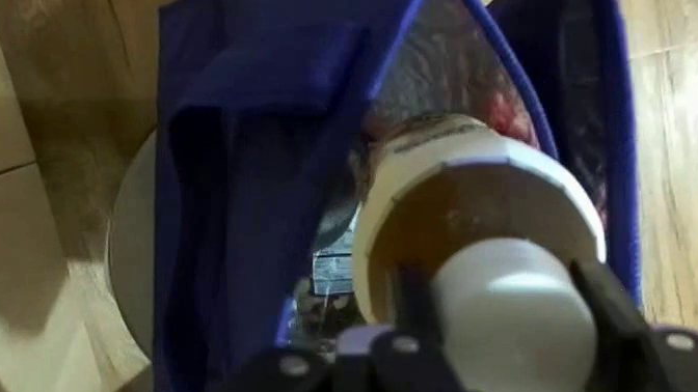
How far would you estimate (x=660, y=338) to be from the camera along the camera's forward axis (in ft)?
0.43

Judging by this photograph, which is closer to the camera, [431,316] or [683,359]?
[683,359]

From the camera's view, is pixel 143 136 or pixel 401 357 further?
pixel 143 136

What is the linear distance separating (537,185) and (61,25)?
3.704 feet

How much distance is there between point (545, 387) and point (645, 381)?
0.02 meters

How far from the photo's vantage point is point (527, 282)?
14.6cm

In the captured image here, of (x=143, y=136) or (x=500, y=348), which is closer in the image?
(x=500, y=348)

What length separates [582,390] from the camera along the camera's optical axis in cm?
15.0

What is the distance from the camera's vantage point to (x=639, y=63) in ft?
4.57

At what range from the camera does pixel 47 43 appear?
116.7 cm

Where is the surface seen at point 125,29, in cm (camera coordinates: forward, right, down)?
(119.7, -34.3, -25.5)

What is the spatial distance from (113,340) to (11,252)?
18.35 inches

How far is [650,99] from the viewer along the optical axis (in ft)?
4.62

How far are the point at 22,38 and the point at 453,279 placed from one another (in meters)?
1.15

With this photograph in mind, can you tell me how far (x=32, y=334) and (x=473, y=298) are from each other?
2.441ft

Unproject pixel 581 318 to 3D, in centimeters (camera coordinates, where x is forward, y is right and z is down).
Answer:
(14.8, 4.6, 2.4)

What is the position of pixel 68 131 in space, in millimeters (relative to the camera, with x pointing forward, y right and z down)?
(1185, -429, -98)

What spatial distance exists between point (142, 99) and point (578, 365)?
1.14 metres

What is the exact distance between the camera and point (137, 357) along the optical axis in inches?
49.10

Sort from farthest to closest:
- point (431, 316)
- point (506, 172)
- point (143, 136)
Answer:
point (143, 136)
point (506, 172)
point (431, 316)

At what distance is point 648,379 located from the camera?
0.13m

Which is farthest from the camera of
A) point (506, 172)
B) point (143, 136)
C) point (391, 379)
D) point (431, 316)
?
point (143, 136)

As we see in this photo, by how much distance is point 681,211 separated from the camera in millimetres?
1448
